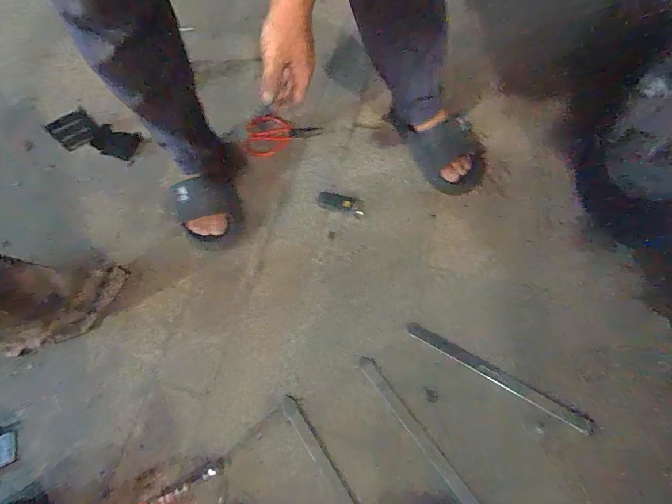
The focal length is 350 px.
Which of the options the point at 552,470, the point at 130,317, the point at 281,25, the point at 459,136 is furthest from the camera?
the point at 459,136

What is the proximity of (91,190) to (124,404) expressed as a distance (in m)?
0.46

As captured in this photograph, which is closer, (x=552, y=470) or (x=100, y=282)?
(x=552, y=470)

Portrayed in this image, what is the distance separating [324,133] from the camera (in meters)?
0.77

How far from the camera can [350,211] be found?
66.8cm

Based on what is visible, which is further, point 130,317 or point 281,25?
point 130,317

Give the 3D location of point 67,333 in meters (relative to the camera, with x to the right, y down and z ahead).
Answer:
(-0.451, 0.137, 0.585)

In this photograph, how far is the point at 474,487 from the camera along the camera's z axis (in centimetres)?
48.0

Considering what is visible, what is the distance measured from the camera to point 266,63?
1.319 feet

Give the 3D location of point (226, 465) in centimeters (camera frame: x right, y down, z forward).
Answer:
(-15.9, 31.2, 50.8)

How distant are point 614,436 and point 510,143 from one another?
0.54 metres

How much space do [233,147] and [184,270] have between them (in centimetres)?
28.1

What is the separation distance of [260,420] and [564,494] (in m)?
0.44

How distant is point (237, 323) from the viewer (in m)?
0.60

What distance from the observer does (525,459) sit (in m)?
0.50

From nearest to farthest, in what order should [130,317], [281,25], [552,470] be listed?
1. [281,25]
2. [552,470]
3. [130,317]

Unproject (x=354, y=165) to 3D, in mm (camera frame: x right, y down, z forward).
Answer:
(39, -182, 731)

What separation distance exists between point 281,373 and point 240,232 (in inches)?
11.00

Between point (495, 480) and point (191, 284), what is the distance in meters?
0.57

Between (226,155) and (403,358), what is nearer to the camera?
(403,358)

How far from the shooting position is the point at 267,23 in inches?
15.02

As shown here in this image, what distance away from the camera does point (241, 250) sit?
661mm

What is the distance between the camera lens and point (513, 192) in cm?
68.2
